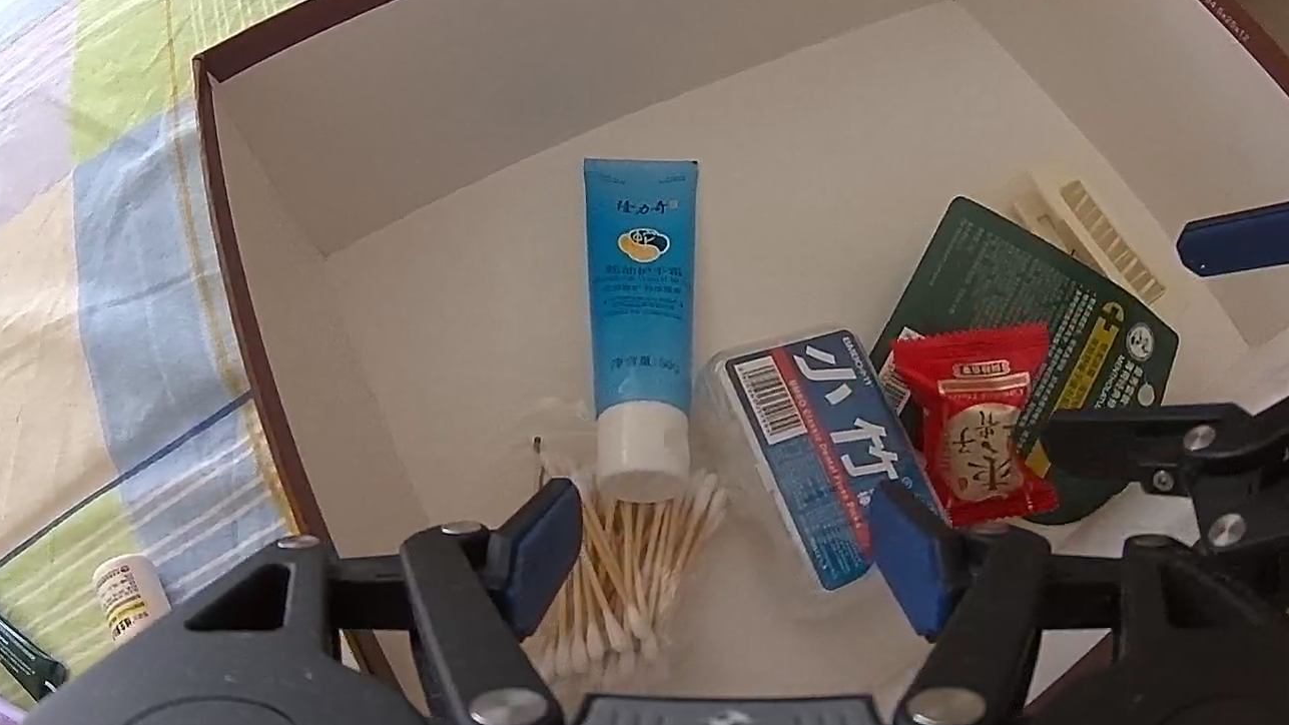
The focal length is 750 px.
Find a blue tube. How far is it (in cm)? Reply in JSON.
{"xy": [641, 205], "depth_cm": 28.2}
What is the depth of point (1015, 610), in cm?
7.6
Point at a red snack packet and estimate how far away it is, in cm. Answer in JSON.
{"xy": [970, 382], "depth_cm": 22.8}
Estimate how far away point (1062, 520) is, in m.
0.250
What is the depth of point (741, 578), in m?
0.236
